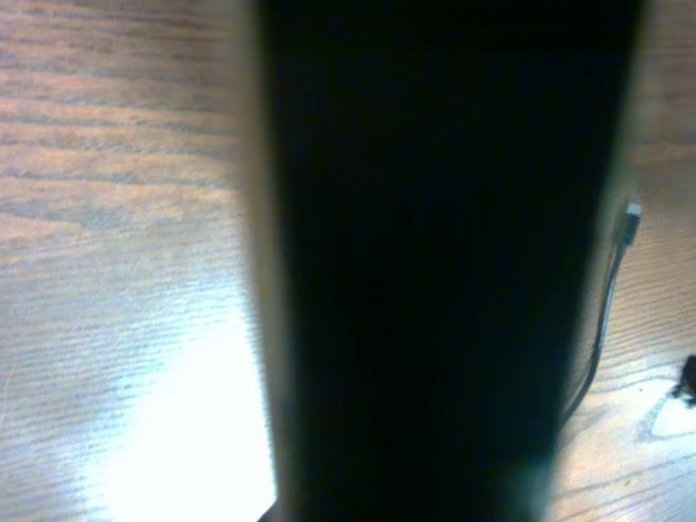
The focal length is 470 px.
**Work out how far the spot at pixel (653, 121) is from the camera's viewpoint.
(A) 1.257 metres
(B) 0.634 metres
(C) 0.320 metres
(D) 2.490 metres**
(C) 0.320 metres

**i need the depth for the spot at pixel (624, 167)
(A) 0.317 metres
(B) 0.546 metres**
(A) 0.317 metres

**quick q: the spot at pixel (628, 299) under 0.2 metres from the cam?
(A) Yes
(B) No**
(B) No

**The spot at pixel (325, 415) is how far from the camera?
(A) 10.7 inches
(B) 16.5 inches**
(A) 10.7 inches

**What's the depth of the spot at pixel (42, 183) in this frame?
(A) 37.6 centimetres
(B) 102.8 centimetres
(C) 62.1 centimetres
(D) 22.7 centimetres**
(D) 22.7 centimetres

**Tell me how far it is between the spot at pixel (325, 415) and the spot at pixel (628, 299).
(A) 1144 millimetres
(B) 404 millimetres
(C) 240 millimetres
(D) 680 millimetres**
(C) 240 millimetres

